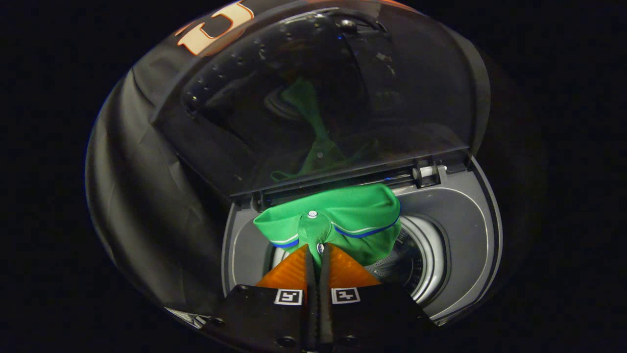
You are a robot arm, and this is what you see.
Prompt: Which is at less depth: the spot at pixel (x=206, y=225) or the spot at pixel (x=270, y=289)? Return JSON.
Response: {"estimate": "spot at pixel (x=270, y=289)"}

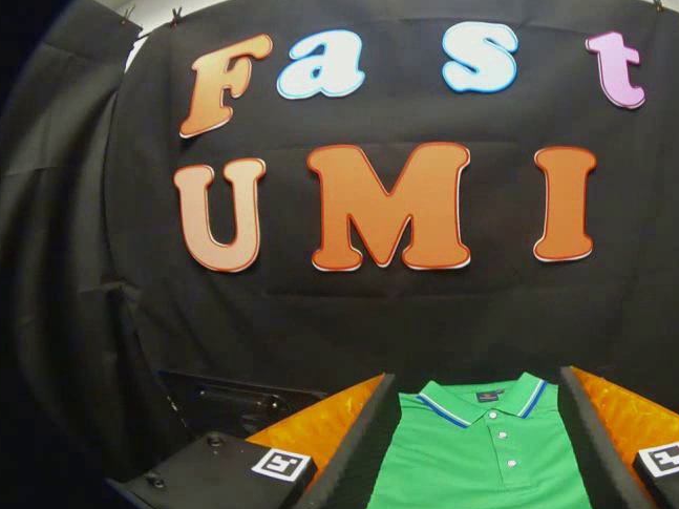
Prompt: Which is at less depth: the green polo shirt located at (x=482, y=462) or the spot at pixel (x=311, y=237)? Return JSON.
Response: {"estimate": "green polo shirt located at (x=482, y=462)"}

